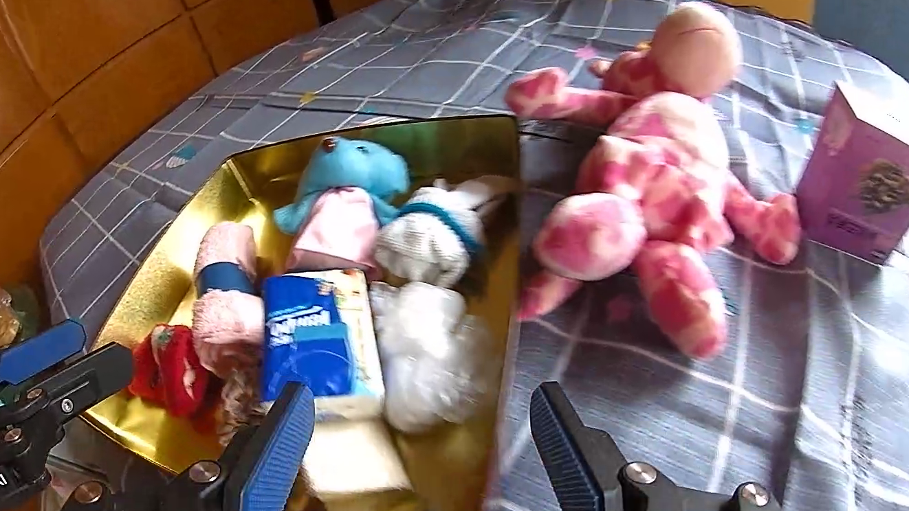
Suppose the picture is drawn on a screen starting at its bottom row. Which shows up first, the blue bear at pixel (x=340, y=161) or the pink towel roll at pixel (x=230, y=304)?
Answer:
The pink towel roll.
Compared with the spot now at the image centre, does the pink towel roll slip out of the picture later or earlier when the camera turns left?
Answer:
Later.
